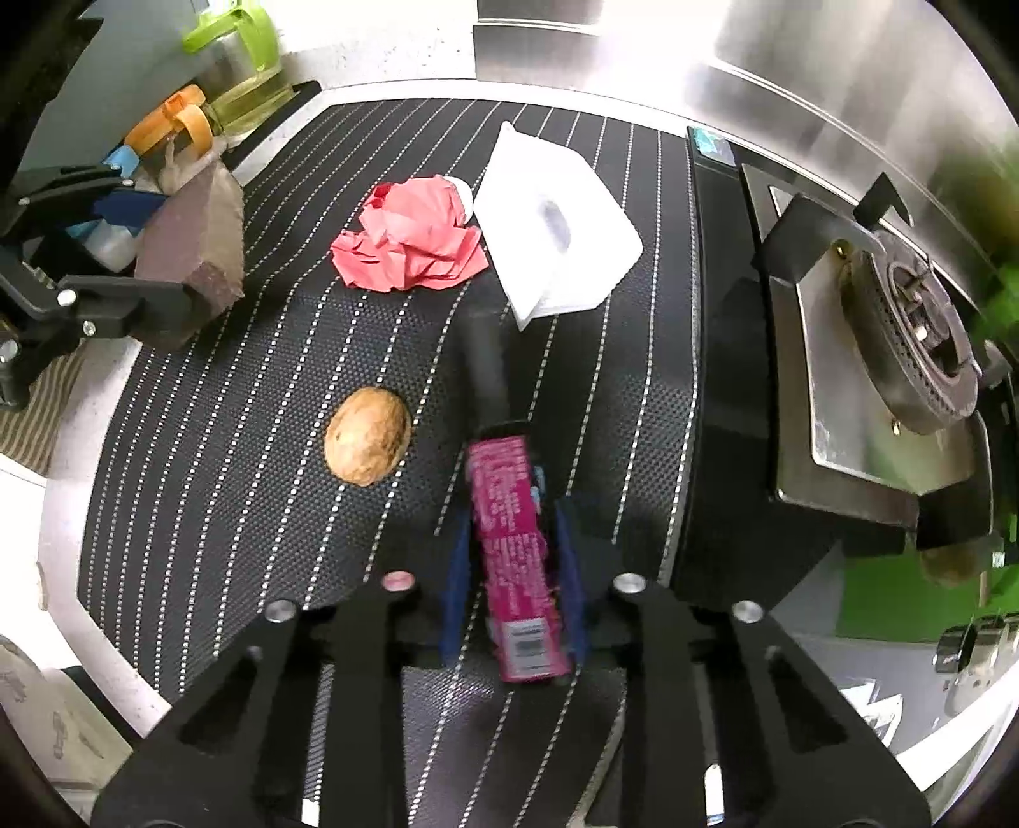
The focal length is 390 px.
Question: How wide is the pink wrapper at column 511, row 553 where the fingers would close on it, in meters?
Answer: 0.018 m

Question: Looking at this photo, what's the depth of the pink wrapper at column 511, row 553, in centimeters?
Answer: 10.5 cm

